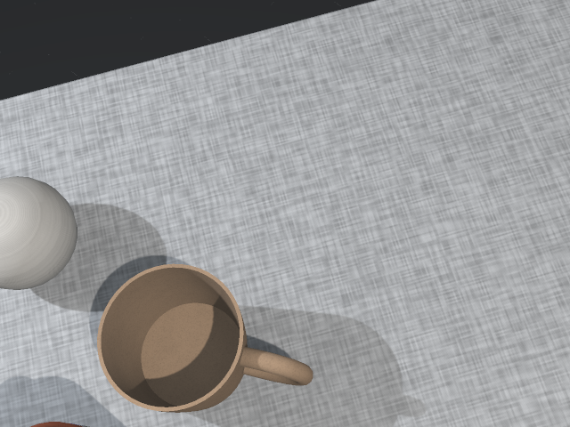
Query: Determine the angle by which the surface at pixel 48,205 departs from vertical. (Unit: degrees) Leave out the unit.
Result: 38
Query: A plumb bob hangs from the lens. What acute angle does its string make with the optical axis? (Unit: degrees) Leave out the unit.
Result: 20
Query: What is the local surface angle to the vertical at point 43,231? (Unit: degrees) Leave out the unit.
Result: 40
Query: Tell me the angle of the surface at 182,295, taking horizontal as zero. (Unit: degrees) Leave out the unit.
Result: 85
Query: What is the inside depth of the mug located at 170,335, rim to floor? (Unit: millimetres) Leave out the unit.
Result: 62
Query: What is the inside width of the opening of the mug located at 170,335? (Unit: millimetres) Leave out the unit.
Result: 69
